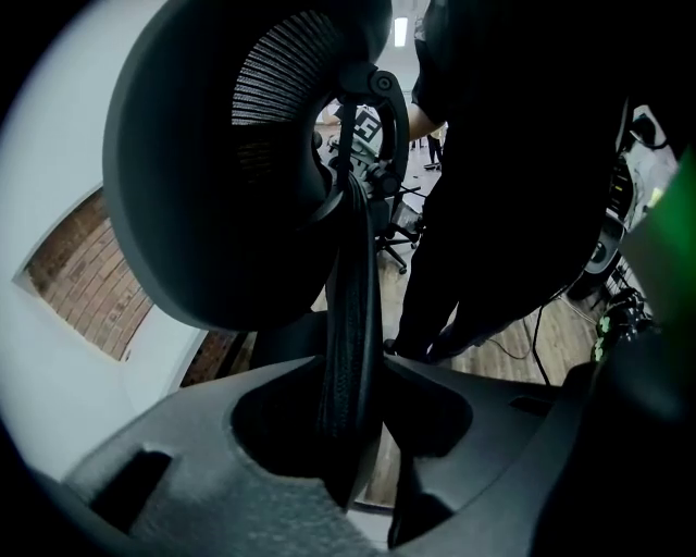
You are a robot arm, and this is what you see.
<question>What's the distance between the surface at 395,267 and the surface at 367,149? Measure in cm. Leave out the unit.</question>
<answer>128.8</answer>
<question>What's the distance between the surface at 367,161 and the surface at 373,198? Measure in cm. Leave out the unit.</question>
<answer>12.7</answer>
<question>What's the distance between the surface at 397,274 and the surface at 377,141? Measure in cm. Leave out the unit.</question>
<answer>124.1</answer>
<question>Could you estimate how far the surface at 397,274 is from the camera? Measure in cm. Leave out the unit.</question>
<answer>144.5</answer>
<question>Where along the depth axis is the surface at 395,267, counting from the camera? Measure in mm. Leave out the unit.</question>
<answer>1520</answer>
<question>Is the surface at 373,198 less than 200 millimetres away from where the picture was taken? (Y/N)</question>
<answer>N.</answer>
